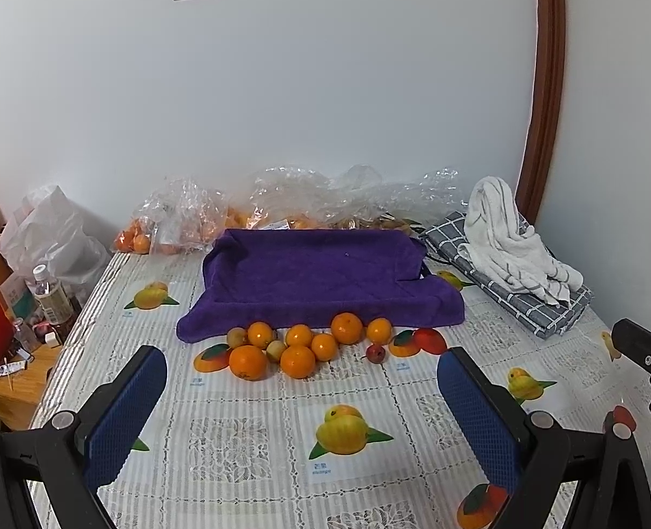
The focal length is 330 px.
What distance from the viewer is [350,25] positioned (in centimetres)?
51.7

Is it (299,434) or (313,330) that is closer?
(299,434)

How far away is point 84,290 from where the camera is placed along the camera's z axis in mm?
563

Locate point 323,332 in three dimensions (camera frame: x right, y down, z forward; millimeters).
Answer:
(-2, 90, 434)

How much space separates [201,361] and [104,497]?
0.208 meters

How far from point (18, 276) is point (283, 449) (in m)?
0.730

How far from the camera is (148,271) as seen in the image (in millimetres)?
512

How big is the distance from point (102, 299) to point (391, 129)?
631 millimetres

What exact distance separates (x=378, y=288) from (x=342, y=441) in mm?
262

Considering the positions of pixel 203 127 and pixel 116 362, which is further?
pixel 203 127

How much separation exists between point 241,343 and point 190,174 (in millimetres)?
414

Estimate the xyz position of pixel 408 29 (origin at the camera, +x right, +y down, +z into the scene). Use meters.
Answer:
(0.176, -0.466, 0.531)

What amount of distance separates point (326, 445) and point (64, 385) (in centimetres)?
32.2

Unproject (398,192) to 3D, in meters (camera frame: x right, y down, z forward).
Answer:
(0.137, -0.133, 0.604)

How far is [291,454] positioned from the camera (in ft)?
0.932

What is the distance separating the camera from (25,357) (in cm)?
48.4

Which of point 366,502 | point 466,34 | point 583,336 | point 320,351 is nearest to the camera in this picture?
point 366,502

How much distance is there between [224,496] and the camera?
0.237m

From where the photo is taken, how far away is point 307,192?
0.628 m

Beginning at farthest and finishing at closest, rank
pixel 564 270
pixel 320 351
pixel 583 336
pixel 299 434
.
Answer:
pixel 564 270 → pixel 583 336 → pixel 320 351 → pixel 299 434

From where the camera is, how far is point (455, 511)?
231 millimetres

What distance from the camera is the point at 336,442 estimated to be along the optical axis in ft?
0.980

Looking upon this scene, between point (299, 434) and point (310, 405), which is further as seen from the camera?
point (310, 405)
